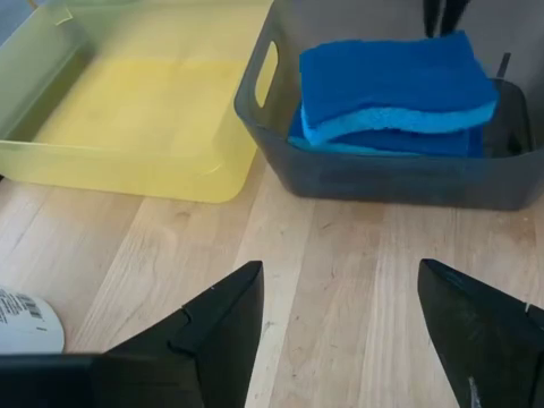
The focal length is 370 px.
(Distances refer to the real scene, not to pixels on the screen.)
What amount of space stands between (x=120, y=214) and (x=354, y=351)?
0.683ft

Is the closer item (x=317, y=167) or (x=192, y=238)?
(x=317, y=167)

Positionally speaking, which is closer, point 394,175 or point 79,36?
point 394,175

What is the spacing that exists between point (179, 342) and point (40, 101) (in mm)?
412

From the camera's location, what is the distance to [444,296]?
0.086 meters

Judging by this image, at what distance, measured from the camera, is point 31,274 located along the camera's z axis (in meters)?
0.293

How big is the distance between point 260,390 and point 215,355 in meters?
0.158

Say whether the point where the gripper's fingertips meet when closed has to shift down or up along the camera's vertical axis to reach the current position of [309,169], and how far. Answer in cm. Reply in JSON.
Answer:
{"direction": "up", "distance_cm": 4.2}

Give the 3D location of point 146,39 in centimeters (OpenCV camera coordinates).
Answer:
(-12.8, -17.0, 39.2)

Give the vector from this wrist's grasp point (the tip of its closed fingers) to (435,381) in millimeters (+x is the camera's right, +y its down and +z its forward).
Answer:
(67, 74, 77)

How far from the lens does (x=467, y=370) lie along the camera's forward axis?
77 mm

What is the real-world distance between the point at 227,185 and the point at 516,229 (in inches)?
7.60

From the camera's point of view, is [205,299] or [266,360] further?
[266,360]

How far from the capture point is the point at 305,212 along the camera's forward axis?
0.857ft

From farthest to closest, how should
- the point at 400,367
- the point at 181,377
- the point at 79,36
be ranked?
the point at 79,36, the point at 400,367, the point at 181,377

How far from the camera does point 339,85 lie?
21.3 centimetres

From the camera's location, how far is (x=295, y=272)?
0.239 m

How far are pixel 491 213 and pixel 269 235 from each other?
14.8cm

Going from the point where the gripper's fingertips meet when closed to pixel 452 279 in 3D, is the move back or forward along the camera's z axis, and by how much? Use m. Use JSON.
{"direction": "back", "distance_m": 0.022}

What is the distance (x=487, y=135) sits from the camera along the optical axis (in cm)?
25.6

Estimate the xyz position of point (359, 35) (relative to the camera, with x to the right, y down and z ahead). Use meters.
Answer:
(0.069, -0.132, 0.284)

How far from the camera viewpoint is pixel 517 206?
0.217 metres

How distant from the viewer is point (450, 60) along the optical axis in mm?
204

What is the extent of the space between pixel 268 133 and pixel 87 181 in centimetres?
17.5

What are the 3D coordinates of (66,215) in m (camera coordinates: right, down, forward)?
(-0.169, 0.010, 0.317)

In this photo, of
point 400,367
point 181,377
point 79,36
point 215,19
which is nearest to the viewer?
point 181,377

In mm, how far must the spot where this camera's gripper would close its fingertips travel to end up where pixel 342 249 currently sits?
134
